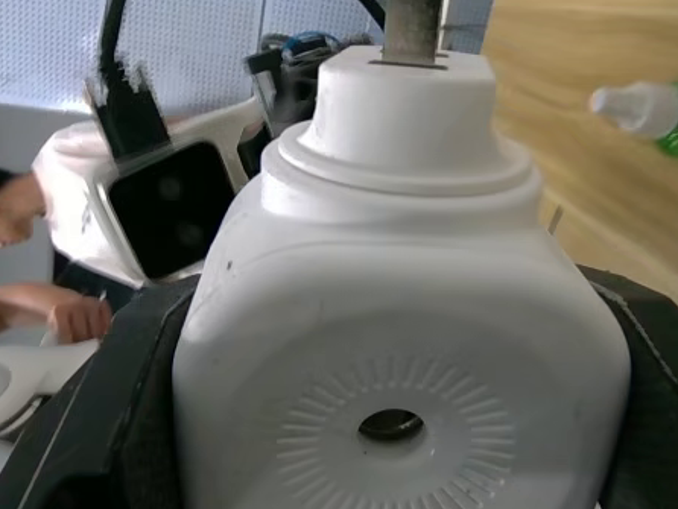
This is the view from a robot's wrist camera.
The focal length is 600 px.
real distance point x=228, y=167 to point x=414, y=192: 5.7 inches
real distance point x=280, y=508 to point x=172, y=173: 5.4 inches
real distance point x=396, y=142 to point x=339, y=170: 0.3 inches
